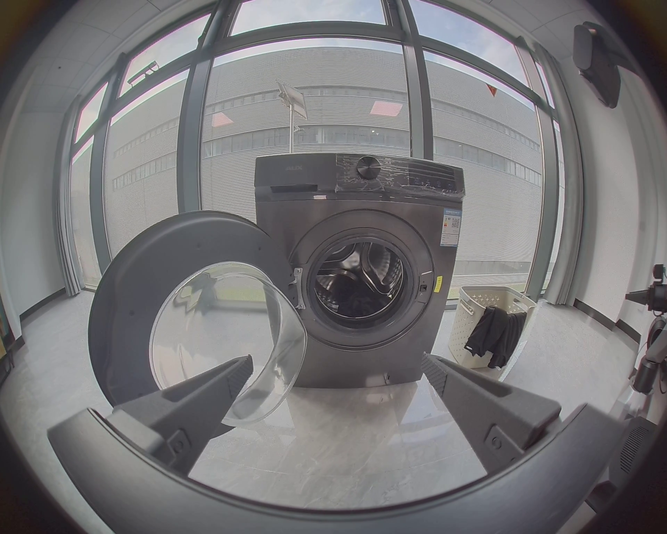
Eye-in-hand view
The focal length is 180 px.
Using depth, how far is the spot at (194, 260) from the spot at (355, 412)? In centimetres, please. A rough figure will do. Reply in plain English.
I get 71 centimeters.
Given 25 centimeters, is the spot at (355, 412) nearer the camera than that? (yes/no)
No
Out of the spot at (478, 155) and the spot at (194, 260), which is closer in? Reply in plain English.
The spot at (194, 260) is the nearer one.
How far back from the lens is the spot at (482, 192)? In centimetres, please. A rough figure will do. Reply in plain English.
About 103 centimeters from the camera.
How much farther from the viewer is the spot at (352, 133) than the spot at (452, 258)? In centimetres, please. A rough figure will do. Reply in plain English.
by 45 centimeters
